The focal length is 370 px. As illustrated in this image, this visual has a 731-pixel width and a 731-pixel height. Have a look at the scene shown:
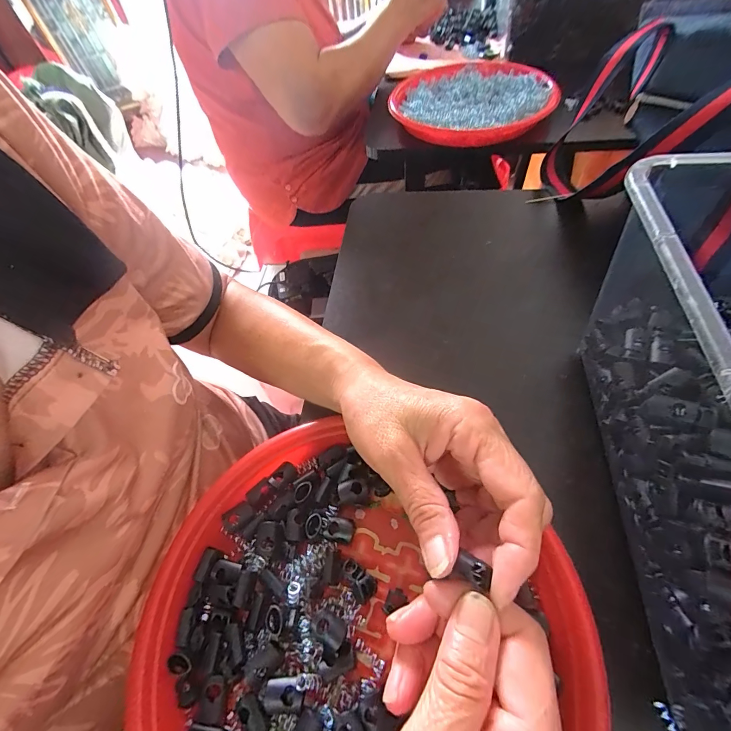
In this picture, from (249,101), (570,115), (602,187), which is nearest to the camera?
(602,187)

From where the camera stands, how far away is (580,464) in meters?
0.26

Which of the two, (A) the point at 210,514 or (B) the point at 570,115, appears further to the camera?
(B) the point at 570,115

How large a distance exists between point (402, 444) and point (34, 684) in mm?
215

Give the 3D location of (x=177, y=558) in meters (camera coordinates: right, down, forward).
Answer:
(-0.120, 0.122, 0.234)

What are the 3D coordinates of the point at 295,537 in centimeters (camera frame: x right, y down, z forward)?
(-4.6, 11.1, 24.0)

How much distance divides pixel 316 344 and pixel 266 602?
0.16 meters

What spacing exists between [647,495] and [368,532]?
165 mm

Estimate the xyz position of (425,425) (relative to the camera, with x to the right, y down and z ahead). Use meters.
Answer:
(0.030, 0.029, 0.182)

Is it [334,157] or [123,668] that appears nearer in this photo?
[123,668]

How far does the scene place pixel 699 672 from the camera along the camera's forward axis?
0.17m

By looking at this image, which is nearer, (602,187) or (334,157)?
(602,187)

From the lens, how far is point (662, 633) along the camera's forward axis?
0.634ft

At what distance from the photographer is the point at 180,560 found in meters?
0.23

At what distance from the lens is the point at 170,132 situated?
218.1 cm

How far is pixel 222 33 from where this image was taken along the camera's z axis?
575 mm

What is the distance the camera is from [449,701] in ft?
0.41

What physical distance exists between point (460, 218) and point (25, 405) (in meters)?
0.40

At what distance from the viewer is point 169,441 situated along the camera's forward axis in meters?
0.25

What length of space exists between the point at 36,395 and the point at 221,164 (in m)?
2.42

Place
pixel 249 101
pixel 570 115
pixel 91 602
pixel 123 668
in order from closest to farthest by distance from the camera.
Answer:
pixel 91 602 < pixel 123 668 < pixel 570 115 < pixel 249 101

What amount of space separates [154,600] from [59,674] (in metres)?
0.05

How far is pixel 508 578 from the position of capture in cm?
14.4
